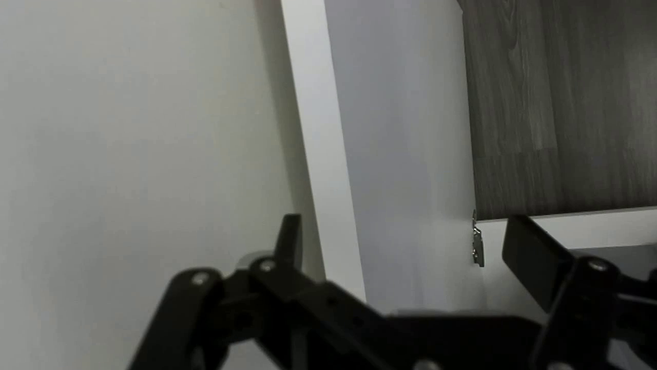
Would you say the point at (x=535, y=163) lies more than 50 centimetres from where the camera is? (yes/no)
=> Yes
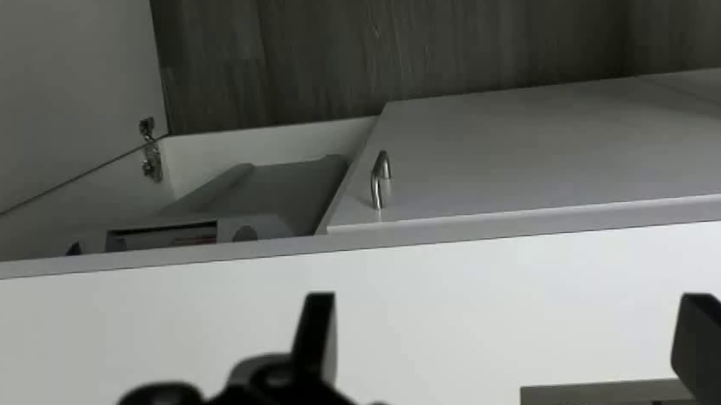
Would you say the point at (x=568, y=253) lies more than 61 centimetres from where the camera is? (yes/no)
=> No
